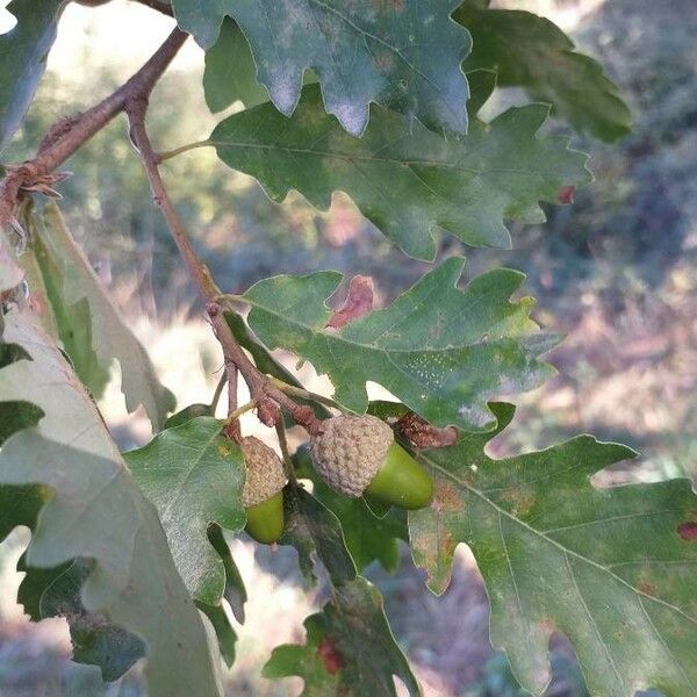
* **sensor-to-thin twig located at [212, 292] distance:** 0.269 metres
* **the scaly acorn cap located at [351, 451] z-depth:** 0.253 metres
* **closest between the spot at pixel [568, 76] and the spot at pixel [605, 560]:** the spot at pixel [605, 560]
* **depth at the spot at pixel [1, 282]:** 0.235 metres
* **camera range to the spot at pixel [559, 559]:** 0.265 metres
